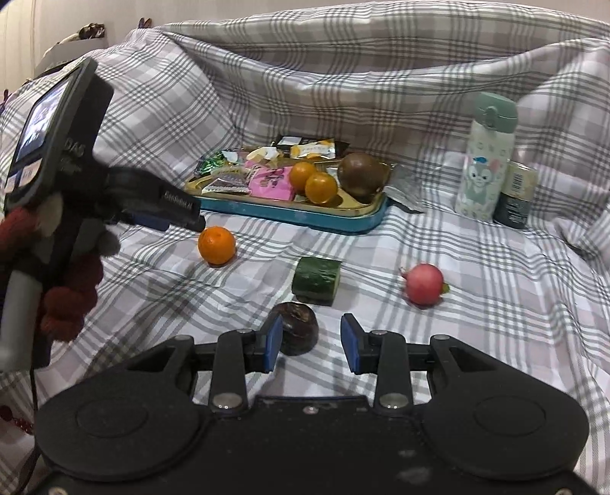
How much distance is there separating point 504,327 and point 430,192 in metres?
0.267

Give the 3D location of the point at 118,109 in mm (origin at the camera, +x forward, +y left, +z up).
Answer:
(353, 329, 240)

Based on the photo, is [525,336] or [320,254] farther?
[320,254]

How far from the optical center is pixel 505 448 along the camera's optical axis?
3.4 cm

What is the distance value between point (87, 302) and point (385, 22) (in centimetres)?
48.3

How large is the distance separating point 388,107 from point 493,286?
0.304 meters

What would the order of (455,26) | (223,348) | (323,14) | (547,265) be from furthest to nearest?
(323,14) > (455,26) > (547,265) > (223,348)

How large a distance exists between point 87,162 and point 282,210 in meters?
0.242

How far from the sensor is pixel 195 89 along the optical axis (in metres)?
0.460

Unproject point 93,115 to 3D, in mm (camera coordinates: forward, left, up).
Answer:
(123, 136, 85)

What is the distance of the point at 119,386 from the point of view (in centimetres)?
5.2

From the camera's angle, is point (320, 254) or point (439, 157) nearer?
point (320, 254)

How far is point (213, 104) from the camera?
487mm

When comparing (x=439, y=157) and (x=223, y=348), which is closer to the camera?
(x=223, y=348)

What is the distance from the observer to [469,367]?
72 mm

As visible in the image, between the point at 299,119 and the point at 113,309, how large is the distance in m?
0.437

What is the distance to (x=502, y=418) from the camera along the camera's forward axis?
0.043 metres

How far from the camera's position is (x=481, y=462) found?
3.3 centimetres

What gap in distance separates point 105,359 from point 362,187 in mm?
340

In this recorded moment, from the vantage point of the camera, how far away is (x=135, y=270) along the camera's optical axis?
28.2 centimetres

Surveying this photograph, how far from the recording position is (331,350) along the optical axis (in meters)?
0.208

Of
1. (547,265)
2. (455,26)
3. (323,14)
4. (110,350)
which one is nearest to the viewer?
(110,350)

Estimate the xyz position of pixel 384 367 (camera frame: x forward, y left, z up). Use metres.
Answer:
(0.073, -0.020, -0.033)
